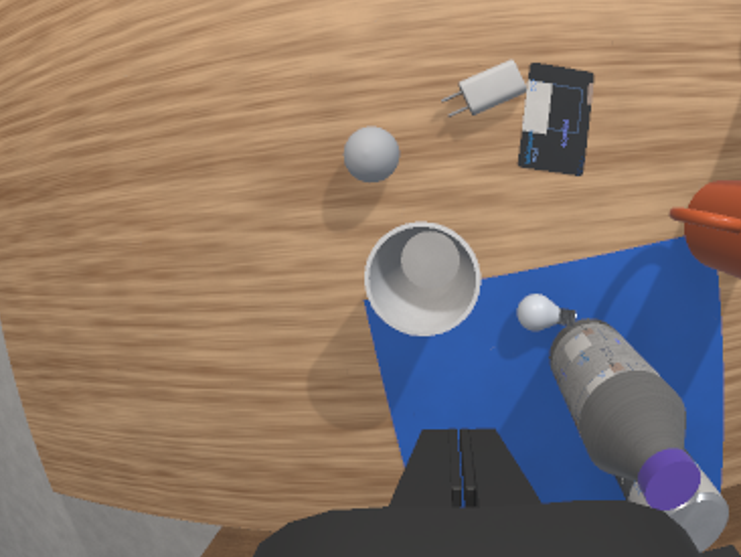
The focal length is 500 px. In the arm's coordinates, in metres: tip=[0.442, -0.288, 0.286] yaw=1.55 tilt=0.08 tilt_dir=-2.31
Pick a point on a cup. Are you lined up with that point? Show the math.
Cup: pixel (422, 278)
Spot straight below the gripper: (462, 266)
Gap right in the picture ≈ -0.032 m
Gap up in the picture ≈ -0.014 m
Picture right, in the arm's axes = (cos(yaw), sin(yaw)) = (cos(1.55), sin(1.55)) = (0.021, 1.000)
Picture up, in the arm's axes = (-sin(yaw), cos(yaw)) = (-1.000, 0.021)
Move = gap right · picture right + gap up · picture up = -0.032 · (0.021, 1.000) + (-0.014) · (-1.000, 0.021) = (0.013, -0.032) m
New position = tip + move = (0.442, -0.288) + (0.013, -0.032) = (0.455, -0.320) m
Length of the move = √(0.013² + (-0.032)²) = 0.035 m
Lined up (within 0.02 m)? 0.035 ≥ 0.02, so no
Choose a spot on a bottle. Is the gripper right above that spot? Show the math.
Bottle: pixel (624, 412)
Spot straight below the gripper: (462, 266)
Gap right in the picture ≈ 0.090 m
Gap up in the picture ≈ -0.060 m
Picture right, in the arm's axes = (cos(yaw), sin(yaw)) = (cos(1.55), sin(1.55)) = (0.021, 1.000)
Picture up, in the arm's axes = (-sin(yaw), cos(yaw)) = (-1.000, 0.021)
Move = gap right · picture right + gap up · picture up = 0.090 · (0.021, 1.000) + (-0.060) · (-1.000, 0.021) = (0.062, 0.089) m
New position = tip + move = (0.442, -0.288) + (0.062, 0.089) = (0.504, -0.199) m
Length of the move = √(0.062² + 0.089²) = 0.108 m
Lined up (within 0.02 m)? 0.108 ≥ 0.02, so no
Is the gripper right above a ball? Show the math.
Ball: pixel (371, 154)
Spot straight below the gripper: (462, 266)
Gap right in the picture ≈ -0.066 m
Gap up in the picture ≈ 0.083 m
Picture right, in the arm's axes = (cos(yaw), sin(yaw)) = (cos(1.55), sin(1.55)) = (0.021, 1.000)
Picture up, in the arm's axes = (-sin(yaw), cos(yaw)) = (-1.000, 0.021)
Move = gap right · picture right + gap up · picture up = -0.066 · (0.021, 1.000) + 0.083 · (-1.000, 0.021) = (-0.084, -0.064) m
New position = tip + move = (0.442, -0.288) + (-0.084, -0.064) = (0.358, -0.352) m
Length of the move = √((-0.084)² + (-0.064)²) = 0.106 m
Lined up (within 0.02 m)? 0.106 ≥ 0.02, so no
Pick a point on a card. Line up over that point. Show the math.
Card: pixel (555, 120)
Spot straight below the gripper: (462, 266)
Gap right in the picture ≈ 0.075 m
Gap up in the picture ≈ 0.113 m
Picture right, in the arm's axes = (cos(yaw), sin(yaw)) = (cos(1.55), sin(1.55)) = (0.021, 1.000)
Picture up, in the arm's axes = (-sin(yaw), cos(yaw)) = (-1.000, 0.021)
Move = gap right · picture right + gap up · picture up = 0.075 · (0.021, 1.000) + 0.113 · (-1.000, 0.021) = (-0.111, 0.077) m
New position = tip + move = (0.442, -0.288) + (-0.111, 0.077) = (0.331, -0.211) m
Length of the move = √((-0.111)² + 0.077²) = 0.135 m
Lined up already (within 0.02 m)? 0.135 ≥ 0.02, so no
